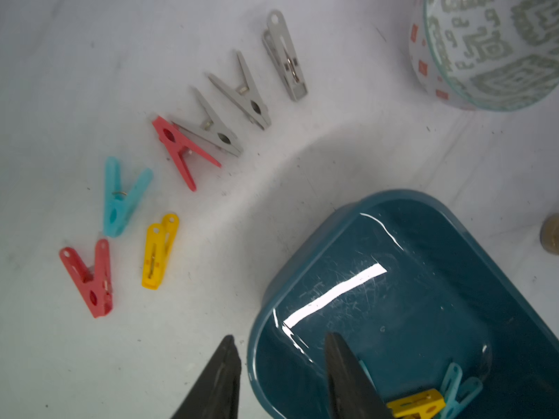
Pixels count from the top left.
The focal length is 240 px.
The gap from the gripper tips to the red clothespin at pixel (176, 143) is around 5.7 in.
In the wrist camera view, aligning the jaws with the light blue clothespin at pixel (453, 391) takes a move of 6.5 in right and 6.1 in down.
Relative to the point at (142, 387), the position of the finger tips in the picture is higher.
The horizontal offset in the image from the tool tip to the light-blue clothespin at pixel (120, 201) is 4.6 in left.
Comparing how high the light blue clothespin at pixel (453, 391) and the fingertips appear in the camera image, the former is lower.
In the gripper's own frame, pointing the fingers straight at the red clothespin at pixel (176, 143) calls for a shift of 2.9 in left and 2.0 in up.
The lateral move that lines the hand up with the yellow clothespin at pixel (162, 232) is 3.4 in left.
